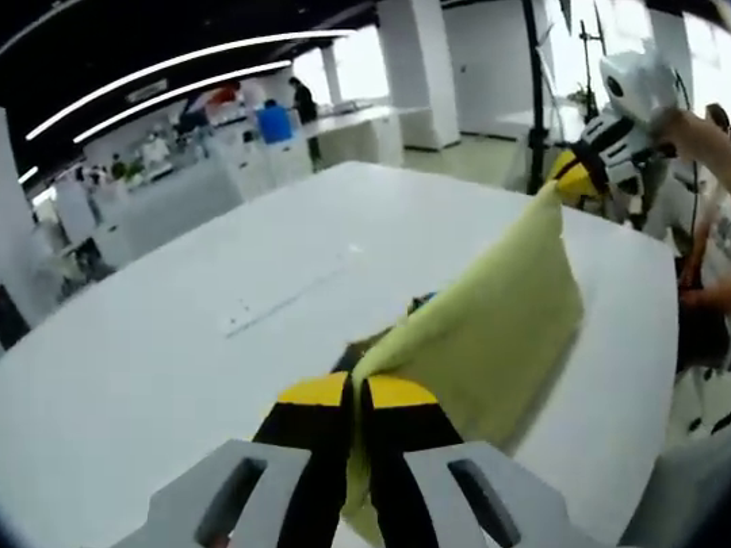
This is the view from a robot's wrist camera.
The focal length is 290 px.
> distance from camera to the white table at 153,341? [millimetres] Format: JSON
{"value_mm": 426}
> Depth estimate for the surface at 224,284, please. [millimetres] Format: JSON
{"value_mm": 537}
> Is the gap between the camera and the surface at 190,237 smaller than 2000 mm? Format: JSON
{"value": true}
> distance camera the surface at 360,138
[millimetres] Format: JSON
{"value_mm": 2956}
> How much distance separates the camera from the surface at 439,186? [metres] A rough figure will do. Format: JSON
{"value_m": 0.76}
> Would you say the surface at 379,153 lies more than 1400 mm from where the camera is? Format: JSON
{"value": true}
